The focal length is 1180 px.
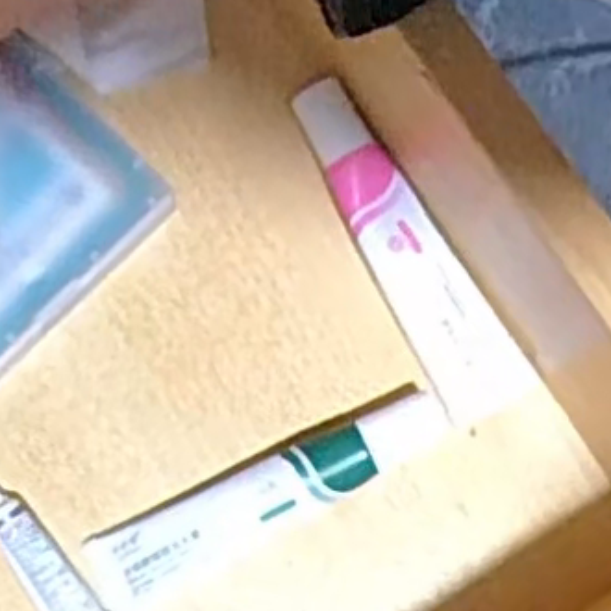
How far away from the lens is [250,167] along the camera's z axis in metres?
0.40

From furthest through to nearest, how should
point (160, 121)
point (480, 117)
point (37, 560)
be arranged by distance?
1. point (160, 121)
2. point (37, 560)
3. point (480, 117)

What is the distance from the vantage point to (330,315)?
0.39m

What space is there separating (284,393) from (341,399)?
0.061 ft

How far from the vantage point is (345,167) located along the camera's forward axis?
15.18 inches

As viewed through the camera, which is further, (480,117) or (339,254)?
(339,254)

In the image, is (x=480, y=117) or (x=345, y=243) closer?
(x=480, y=117)

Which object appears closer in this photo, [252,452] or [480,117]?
[480,117]

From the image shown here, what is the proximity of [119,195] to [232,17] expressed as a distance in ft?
0.24

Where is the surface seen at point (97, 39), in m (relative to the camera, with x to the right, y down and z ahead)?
(-0.070, -0.089, 0.398)

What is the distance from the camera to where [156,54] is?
40.1cm

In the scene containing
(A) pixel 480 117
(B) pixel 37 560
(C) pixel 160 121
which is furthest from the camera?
(C) pixel 160 121

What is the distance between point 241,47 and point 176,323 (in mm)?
95

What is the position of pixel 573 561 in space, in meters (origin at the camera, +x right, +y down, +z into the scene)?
(0.084, 0.081, 0.375)

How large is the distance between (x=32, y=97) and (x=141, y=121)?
3.7 centimetres

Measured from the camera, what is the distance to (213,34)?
400 mm

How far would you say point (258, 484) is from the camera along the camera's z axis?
0.36m

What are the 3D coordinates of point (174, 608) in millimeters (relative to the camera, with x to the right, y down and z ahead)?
(-41, 95, 363)

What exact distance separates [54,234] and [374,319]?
0.11 m

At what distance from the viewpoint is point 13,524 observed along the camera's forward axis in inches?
14.25

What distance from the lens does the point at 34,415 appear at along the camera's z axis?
0.38 metres

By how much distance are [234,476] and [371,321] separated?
6.8 centimetres

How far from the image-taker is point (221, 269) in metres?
0.39
